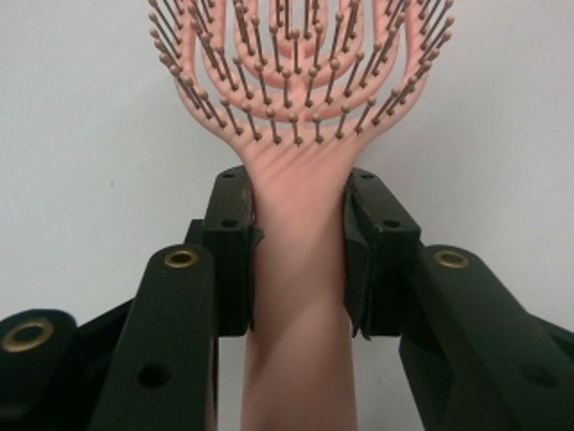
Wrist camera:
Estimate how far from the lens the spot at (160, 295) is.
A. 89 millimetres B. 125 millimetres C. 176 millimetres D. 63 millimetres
D. 63 millimetres

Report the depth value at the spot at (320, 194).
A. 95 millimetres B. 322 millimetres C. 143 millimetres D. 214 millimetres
A. 95 millimetres

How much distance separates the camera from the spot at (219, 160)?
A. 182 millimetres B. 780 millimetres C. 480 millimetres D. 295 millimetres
A. 182 millimetres

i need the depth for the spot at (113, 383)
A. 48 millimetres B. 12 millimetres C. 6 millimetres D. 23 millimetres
A. 48 millimetres

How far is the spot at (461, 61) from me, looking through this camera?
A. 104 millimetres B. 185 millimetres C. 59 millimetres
B. 185 millimetres

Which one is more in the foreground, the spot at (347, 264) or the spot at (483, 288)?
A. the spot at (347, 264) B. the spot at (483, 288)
B. the spot at (483, 288)

